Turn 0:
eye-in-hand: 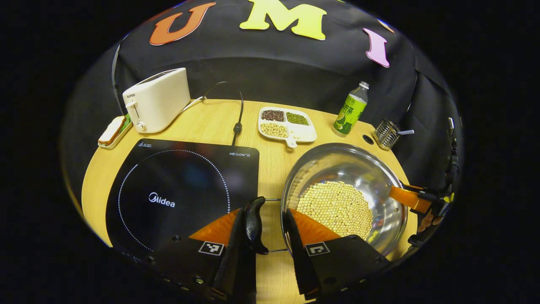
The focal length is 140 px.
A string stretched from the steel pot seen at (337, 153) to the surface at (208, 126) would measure 0.308 meters.
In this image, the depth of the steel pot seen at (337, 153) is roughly 0.217 meters.
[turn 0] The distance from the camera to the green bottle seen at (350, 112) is 0.304 meters.
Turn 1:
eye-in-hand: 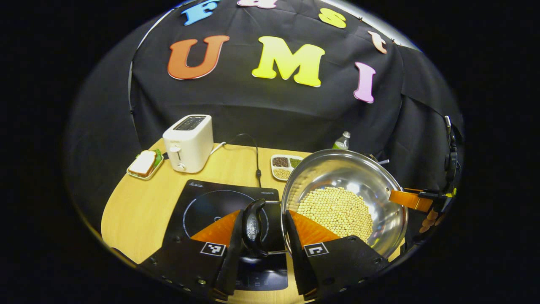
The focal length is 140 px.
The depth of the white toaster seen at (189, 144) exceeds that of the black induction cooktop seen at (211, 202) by 0.054 meters.
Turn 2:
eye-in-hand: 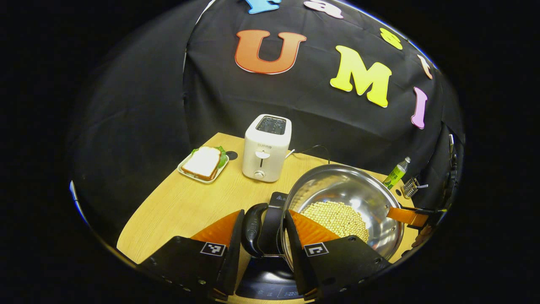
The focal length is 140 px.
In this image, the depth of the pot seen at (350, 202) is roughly 0.228 meters.
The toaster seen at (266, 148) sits 0.333 meters from the camera.
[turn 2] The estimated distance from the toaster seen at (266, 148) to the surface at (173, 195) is 0.298 meters.
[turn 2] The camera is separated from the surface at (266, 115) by 0.481 meters.
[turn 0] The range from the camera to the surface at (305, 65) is 0.423 meters.
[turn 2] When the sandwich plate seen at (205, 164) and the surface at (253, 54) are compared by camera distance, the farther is the surface at (253, 54).
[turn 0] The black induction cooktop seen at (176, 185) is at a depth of 0.160 meters.
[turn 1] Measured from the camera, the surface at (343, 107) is 0.609 meters away.
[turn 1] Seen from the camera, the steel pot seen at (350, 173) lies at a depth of 0.235 meters.
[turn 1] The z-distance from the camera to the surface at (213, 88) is 0.526 meters.
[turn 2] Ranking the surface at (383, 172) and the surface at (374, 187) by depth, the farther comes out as the surface at (383, 172).
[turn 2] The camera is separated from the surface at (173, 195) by 0.288 meters.
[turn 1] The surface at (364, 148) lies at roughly 0.691 meters from the camera.
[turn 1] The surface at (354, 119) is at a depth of 0.631 meters.
